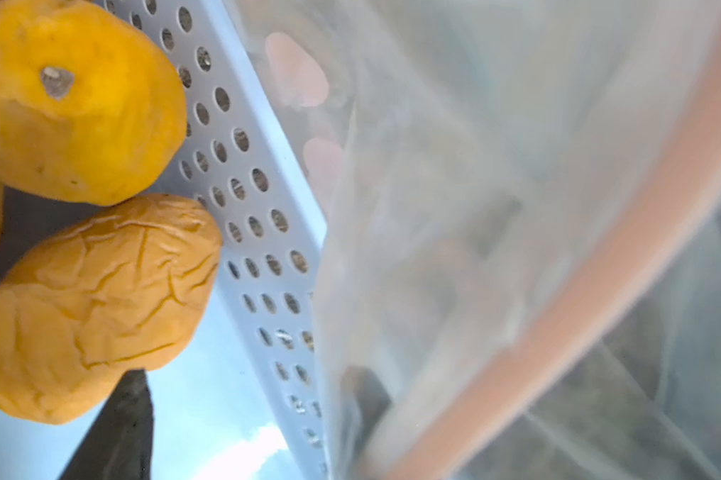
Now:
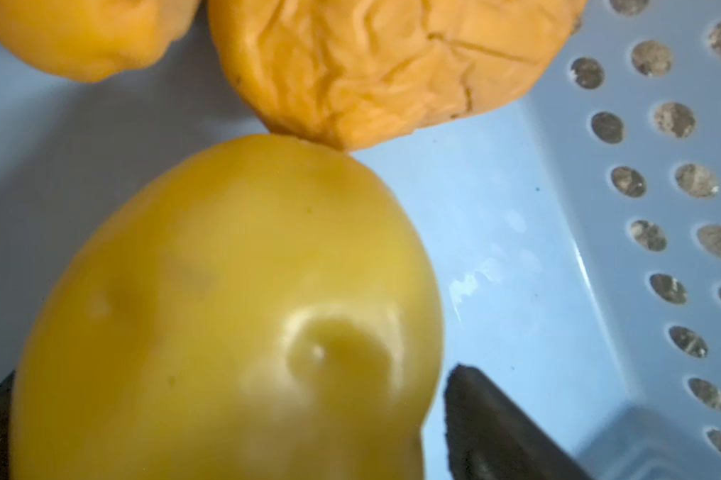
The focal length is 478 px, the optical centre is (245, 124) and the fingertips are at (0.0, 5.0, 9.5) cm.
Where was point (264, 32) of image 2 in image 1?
out of view
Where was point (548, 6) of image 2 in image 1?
[172, 314]
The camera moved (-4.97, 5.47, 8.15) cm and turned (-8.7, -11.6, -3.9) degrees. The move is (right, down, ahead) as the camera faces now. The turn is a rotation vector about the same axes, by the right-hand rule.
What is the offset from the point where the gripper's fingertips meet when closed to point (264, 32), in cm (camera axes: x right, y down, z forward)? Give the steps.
Match in image 1: out of view, so can't triangulate
Depth ≈ 8.0 cm
Right of the camera = (x - centre x) · depth / focal length = (264 - 245) · 8.0 / 478 = 0.3 cm
Down from the camera = (y - centre y) · depth / focal length = (32 - 124) · 8.0 / 478 = -1.5 cm
Offset = (right, down, depth) - fingertips = (0.3, -1.5, 8.0) - (0.0, 5.0, 9.5) = (0.3, -6.5, -1.5) cm
Would the fingertips close on that exact spot? no
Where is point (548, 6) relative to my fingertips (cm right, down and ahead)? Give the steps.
Match in image 1: (172, 314)
Lens distortion: small
Without the rotation = (172, 314) rotated by (8.7, 11.6, 3.9) degrees = (261, 230)
Shift in x = 261 - 548 = -287 px
Pixels from centre = 261 - 245 = 16 px
Depth = (focal length · move right - pixels from centre · move ahead) / shift = (478 · (-4.97) - 16 · 8.15) / (-287) = (-2375.66 - 130.4) / (-287) = -2506.06 / (-287) = 8.7 cm
Right of the camera ≈ 5.6 cm
Down from the camera ≈ -2.0 cm
Offset = (right, down, depth) - fingertips = (5.6, -2.0, 8.7) - (0.0, 5.0, 9.5) = (5.6, -7.0, -0.8) cm
Would the fingertips close on that exact spot? no
